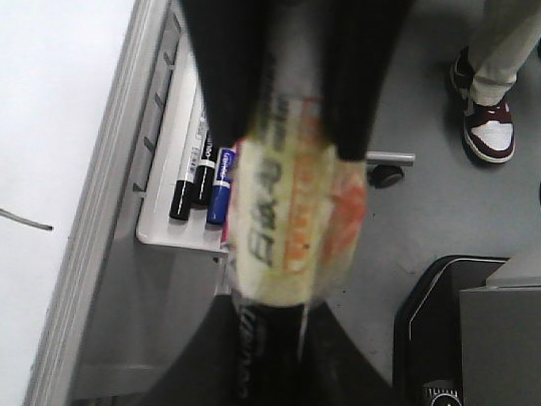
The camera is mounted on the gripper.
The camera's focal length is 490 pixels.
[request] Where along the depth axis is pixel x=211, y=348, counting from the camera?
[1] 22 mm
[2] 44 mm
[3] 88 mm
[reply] 3
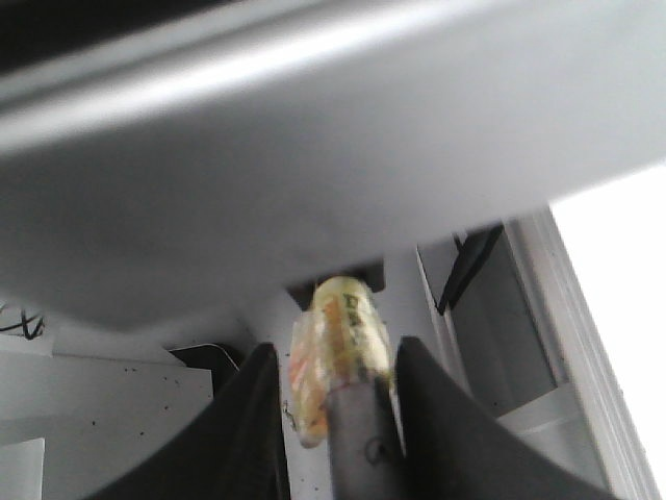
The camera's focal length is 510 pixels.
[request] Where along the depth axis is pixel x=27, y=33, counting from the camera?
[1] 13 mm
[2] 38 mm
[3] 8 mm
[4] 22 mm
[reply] 2
